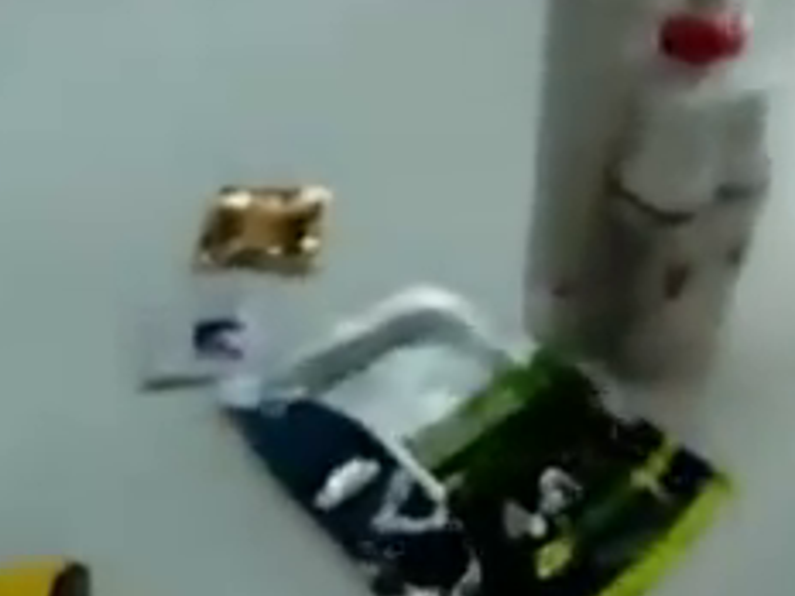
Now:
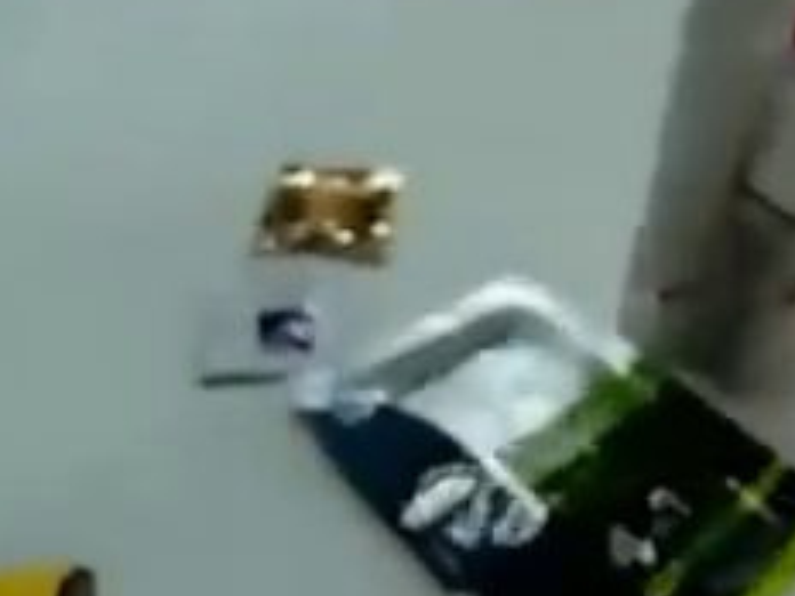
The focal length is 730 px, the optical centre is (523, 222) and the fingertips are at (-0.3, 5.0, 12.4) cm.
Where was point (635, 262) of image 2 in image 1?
[530, 263]
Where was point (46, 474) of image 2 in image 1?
[9, 477]
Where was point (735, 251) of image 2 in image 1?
[613, 248]
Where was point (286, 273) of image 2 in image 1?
[221, 287]
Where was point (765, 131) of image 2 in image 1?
[632, 135]
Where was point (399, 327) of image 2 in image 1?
[321, 331]
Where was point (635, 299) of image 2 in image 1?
[533, 297]
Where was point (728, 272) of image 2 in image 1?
[608, 268]
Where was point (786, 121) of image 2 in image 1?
[652, 124]
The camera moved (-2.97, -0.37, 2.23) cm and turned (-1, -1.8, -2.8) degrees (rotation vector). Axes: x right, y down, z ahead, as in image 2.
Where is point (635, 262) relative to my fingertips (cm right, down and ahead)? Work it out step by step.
Match in image 1: (530, 263)
Lens distortion: small
Corrected for the turn = (530, 263) rotated by (1, 1.8, 2.8) degrees = (551, 251)
Shift in x = 551 - 635 = -84 px
Pixels from centre = 551 - 523 = 28 px
Depth = (focal length * move right - pixels from centre * move ahead) / shift = (730 * (-2.97) - 28 * 2.23) / (-84) = (-2168.1 - 62.44) / (-84) = -2230.54 / (-84) = 26.6 cm
Right of the camera = (x - centre x) * depth / focal length = (635 - 523) * 26.6 / 730 = 4.1 cm
Down from the camera = (y - centre y) * depth / focal length = (262 - 222) * 26.6 / 730 = 1.5 cm
Offset = (right, down, depth) - fingertips = (4.1, 1.5, 26.6) - (-0.3, 5.0, 12.4) = (4.4, -3.5, 14.2) cm
Would closing now pinch that exact spot? no
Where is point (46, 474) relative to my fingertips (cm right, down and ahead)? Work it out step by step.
Match in image 1: (9, 477)
Lens distortion: too large to triangulate
Depth by eye ≈ 19.4 cm
Right of the camera ≈ -15.9 cm
Down from the camera ≈ 8.4 cm
Offset = (right, down, depth) - fingertips = (-15.9, 8.4, 19.4) - (-0.3, 5.0, 12.4) = (-15.6, 3.4, 7.0) cm
Would closing now pinch that exact spot? no
